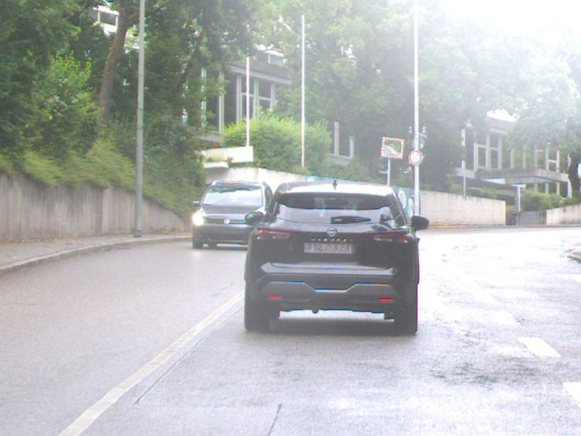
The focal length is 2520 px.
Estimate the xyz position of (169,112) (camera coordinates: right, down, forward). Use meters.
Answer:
(-3.76, -3.27, 79.01)

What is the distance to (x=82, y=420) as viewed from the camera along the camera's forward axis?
55.1ft

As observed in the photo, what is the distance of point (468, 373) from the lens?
2181cm

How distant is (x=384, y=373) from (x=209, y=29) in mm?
58625

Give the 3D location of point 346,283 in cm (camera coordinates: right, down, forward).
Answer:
(57, 65, 2540)

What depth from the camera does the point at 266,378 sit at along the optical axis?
2059 centimetres

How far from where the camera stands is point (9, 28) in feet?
173

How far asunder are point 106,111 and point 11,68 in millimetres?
13307

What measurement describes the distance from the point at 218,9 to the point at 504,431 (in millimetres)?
60539

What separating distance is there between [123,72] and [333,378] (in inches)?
2270

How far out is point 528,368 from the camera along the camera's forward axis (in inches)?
866

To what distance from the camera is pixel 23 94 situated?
52163 millimetres

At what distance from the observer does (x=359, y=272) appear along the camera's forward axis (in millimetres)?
25341

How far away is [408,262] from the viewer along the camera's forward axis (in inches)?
1000

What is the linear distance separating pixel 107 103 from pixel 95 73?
9.39 feet

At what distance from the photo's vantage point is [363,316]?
83.5 ft

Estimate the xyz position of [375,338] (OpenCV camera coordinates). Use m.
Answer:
(0.87, 1.22, 25.87)
